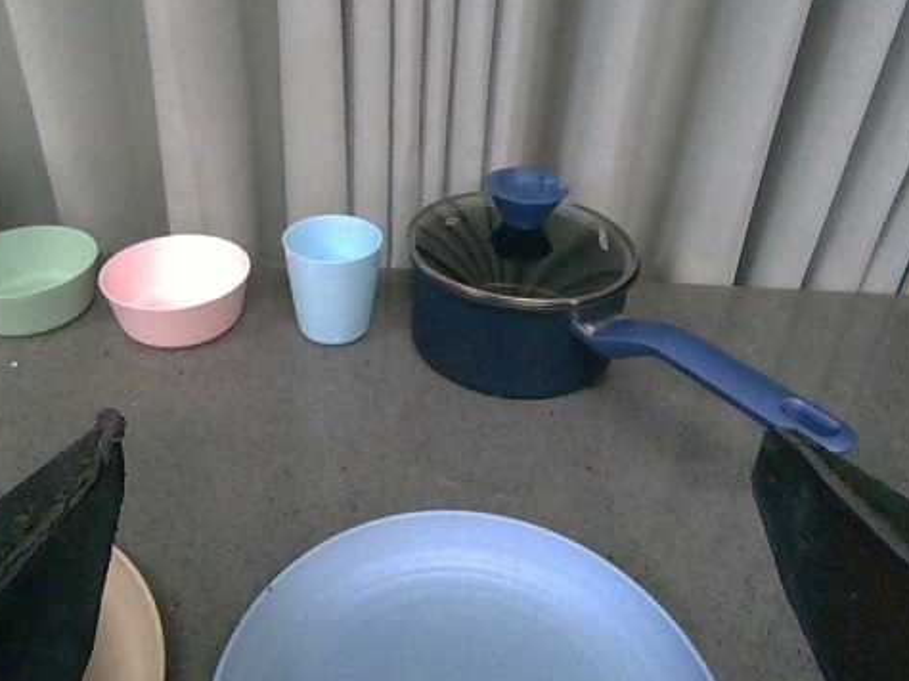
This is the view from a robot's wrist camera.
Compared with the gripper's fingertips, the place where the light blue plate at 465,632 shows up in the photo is lower.
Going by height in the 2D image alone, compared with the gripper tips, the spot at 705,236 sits higher.
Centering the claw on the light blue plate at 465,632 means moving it 0.039 meters right and 0.272 meters down.
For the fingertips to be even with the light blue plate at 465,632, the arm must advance 0.163 meters.
